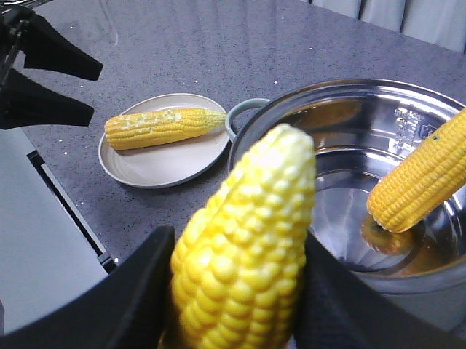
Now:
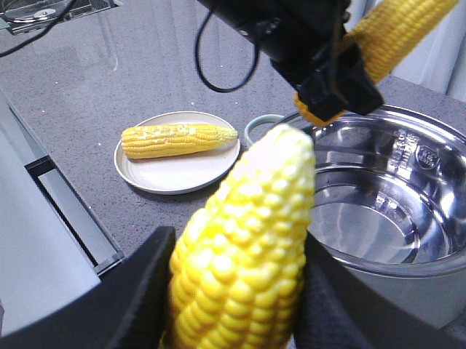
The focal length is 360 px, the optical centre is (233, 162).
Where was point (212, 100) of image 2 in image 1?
[205, 78]
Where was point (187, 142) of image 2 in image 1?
[174, 130]
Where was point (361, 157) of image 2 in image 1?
[359, 139]
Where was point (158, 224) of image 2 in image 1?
[145, 221]
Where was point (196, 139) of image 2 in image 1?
[183, 125]
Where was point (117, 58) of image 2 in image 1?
[106, 37]
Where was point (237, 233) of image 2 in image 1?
moved
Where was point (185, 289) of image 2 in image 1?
moved
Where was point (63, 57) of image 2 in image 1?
hidden
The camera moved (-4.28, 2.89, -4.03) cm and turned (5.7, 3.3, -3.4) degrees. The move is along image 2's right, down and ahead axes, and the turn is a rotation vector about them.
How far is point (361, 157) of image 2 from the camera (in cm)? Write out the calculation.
In image 1: (359, 139)
Lens distortion: small
Corrected for the turn = (359, 139) rotated by (-5.7, -3.3, 3.4) degrees = (336, 182)
Disparity in x = 336 - 361 = -25 px
Pixels from centre = 336 - 233 = 103 px
Depth = (focal length * move right - pixels from centre * move ahead) / disparity = (360 * (-4.28) - 103 * (-4.03)) / (-25) = (-1540.8 - (-415.09)) / (-25) = -1125.71 / (-25) = 45.0 cm
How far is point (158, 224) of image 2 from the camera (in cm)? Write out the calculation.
In image 1: (145, 221)
Lens distortion: small
Corrected for the turn = (145, 221) rotated by (-5.7, -3.3, 3.4) degrees = (116, 254)
Disparity in x = 116 - 158 = -42 px
Pixels from centre = 116 - 233 = -117 px
Depth = (focal length * move right - pixels from centre * move ahead) / disparity = (360 * (-4.28) - (-117) * (-4.03)) / (-42) = (-1540.8 - 471.51) / (-42) = -2012.31 / (-42) = 47.9 cm
